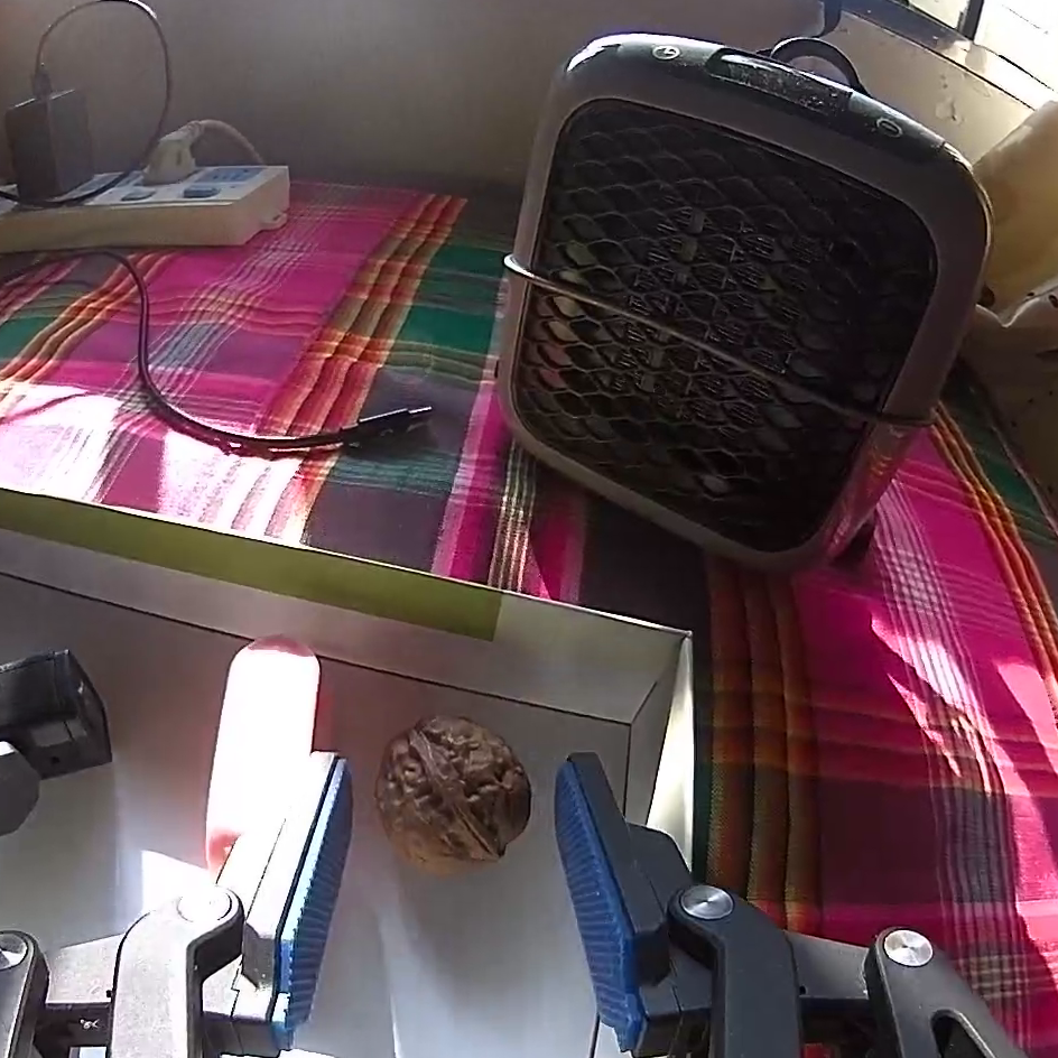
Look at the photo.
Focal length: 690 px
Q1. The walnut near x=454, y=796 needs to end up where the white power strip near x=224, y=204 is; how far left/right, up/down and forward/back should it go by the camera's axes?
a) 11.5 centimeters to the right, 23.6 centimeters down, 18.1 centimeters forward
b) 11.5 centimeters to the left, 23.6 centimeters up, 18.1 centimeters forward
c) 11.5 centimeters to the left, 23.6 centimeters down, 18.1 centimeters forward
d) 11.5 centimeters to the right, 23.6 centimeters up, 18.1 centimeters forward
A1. b) 11.5 centimeters to the left, 23.6 centimeters up, 18.1 centimeters forward

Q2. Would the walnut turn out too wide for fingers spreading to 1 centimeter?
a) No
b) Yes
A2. b) Yes

